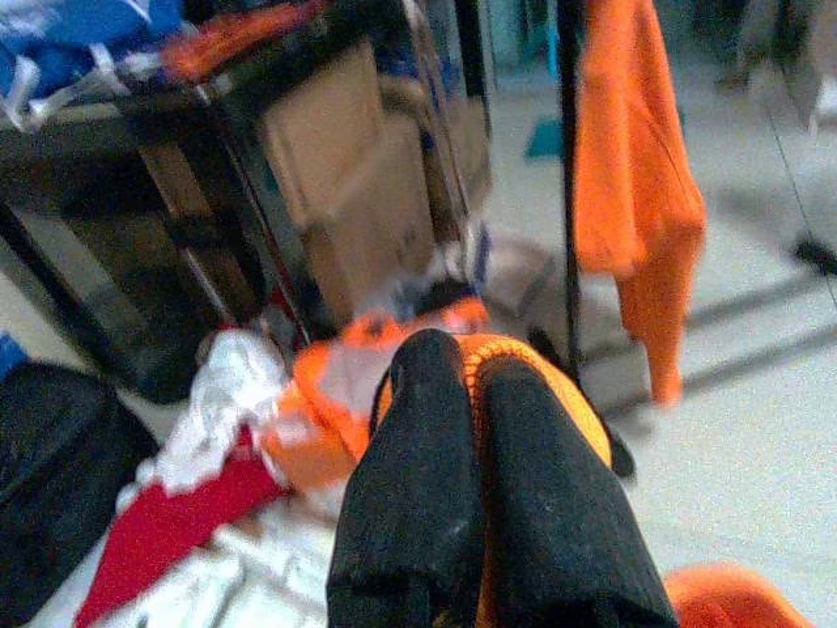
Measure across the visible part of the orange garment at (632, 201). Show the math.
True span ≈ 14.7 cm
Edges: (574, 201), (702, 201)
Apparent span = 702 - 574 = 128 px
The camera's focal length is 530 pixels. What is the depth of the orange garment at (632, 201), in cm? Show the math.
Depth = focal length · true span / apparent span = 530 · 14.7 / 128 = 60.9 cm
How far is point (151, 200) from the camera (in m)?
1.002
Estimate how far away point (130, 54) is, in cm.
88.3
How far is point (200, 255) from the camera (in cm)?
100.7
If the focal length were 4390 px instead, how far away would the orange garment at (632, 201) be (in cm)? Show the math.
Depth = focal length · true span / apparent span = 4390 · 14.7 / 128 = 504.2 cm
